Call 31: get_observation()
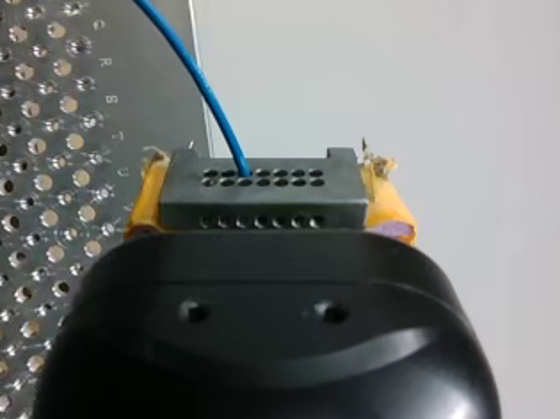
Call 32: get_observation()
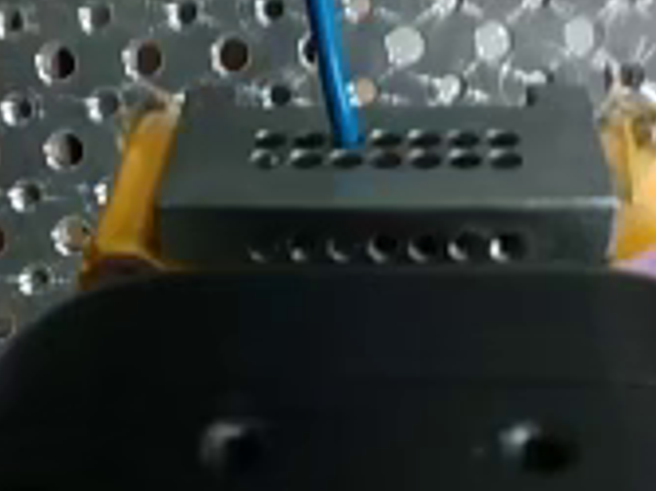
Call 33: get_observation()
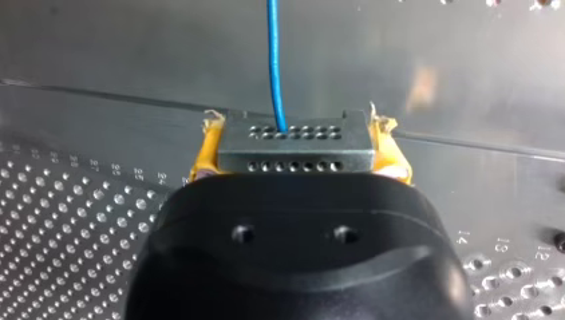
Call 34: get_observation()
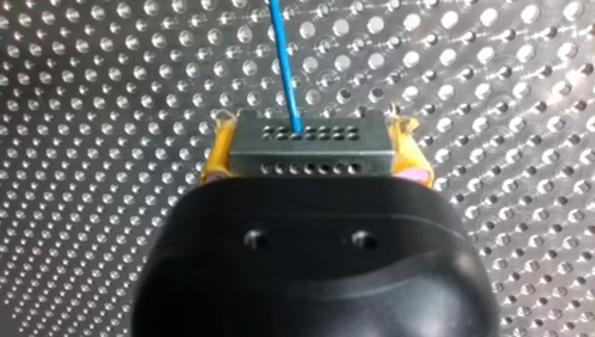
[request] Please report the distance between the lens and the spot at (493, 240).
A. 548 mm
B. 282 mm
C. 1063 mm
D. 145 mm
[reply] B
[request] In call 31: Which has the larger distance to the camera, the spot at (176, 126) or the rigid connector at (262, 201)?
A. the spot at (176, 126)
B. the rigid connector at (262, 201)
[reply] A
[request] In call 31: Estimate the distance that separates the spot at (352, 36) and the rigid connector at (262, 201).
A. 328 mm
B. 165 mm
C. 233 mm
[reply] C
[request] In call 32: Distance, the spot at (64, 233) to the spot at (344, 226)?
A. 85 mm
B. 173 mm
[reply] B
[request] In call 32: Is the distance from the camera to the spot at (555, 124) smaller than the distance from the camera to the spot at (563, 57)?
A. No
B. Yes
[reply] B
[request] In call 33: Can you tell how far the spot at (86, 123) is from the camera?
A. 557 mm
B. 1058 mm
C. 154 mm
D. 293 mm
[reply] D
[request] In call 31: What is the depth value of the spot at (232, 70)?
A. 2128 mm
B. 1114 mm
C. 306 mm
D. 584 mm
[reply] C
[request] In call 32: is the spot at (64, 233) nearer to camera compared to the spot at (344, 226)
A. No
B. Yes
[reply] A
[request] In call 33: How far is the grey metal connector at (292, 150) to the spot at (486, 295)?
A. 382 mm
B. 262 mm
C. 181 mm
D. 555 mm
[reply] C
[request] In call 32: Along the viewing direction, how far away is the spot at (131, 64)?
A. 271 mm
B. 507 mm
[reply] A
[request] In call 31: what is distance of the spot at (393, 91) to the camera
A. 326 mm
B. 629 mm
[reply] A
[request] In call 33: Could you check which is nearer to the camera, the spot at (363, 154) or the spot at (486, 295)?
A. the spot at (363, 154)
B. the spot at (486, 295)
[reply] A
